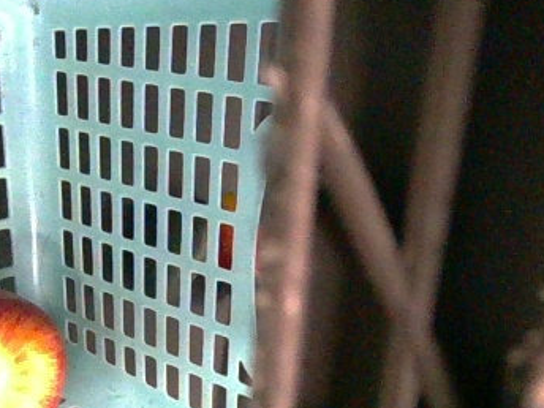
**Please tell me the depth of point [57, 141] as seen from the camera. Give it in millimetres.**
315 millimetres

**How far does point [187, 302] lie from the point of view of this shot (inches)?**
11.4 inches

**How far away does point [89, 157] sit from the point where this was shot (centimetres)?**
30.6 centimetres

